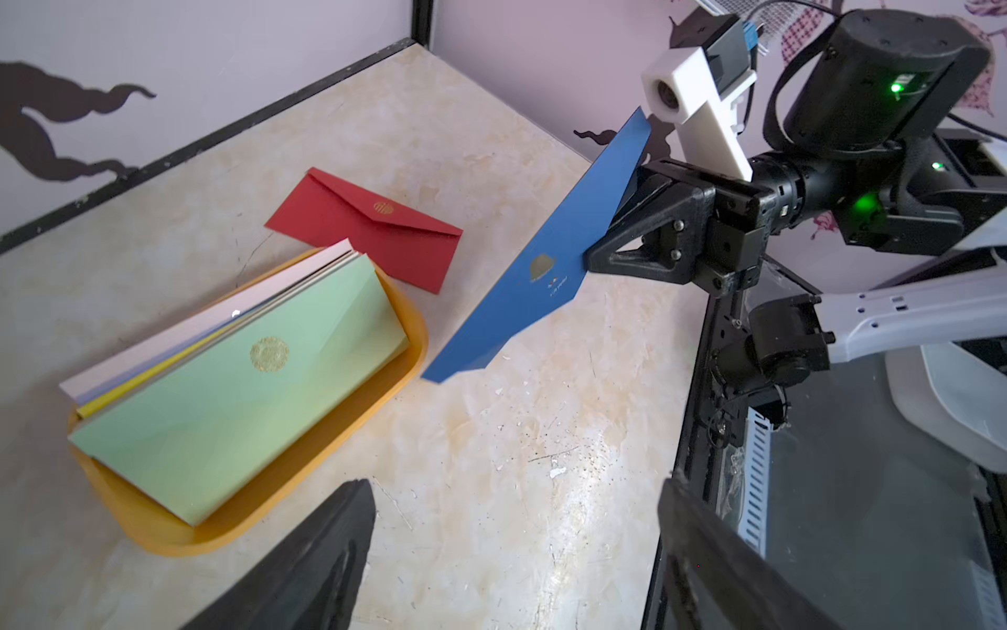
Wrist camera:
Width-wise, the light green envelope located at [186, 438] comes in at four inches.
Seen from the camera, of the navy envelope located at [536, 285] and the red envelope located at [330, 211] the further one is the red envelope.
